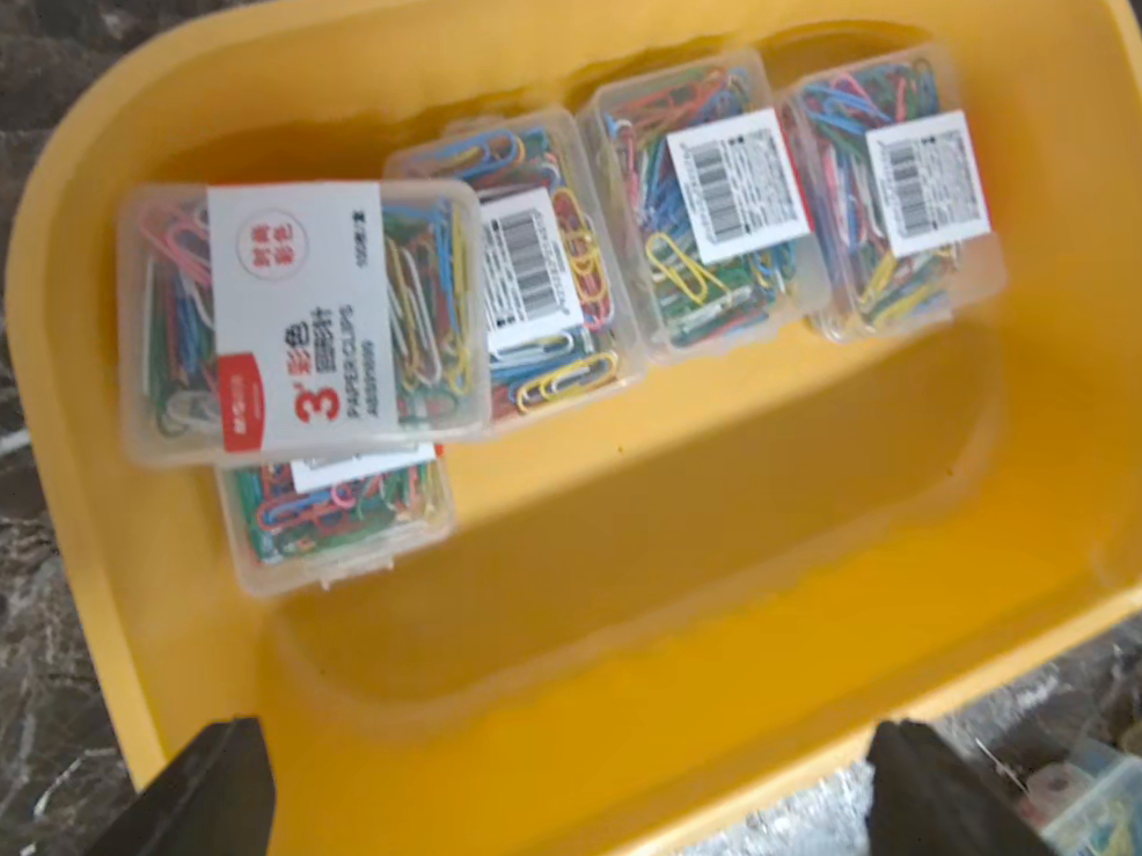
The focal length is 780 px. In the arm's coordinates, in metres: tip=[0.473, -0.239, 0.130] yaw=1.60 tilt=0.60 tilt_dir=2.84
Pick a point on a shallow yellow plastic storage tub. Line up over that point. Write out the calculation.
Shallow yellow plastic storage tub: pixel (755, 557)
Going straight down, the gripper lands at: (473, 567)
Offset right in the image ≈ 0.079 m
Offset up in the image ≈ 0.000 m
Image right, in the arm's axes = (cos(yaw), sin(yaw)) = (cos(1.60), sin(1.60)) = (-0.029, 1.000)
Image up, in the arm's axes = (-sin(yaw), cos(yaw)) = (-1.000, -0.029)
Move = offset right * image right + offset up * image up = 0.079 * (-0.029, 1.000) + 0.000 * (-1.000, -0.029) = (-0.002, 0.079) m
Target = tip + move = (0.473, -0.239) + (-0.002, 0.079) = (0.471, -0.160) m
Length of the move = sqrt((-0.002)^2 + 0.079^2) = 0.079 m
Lined up already (within 0.02 m)? 0.079 >= 0.02, so no
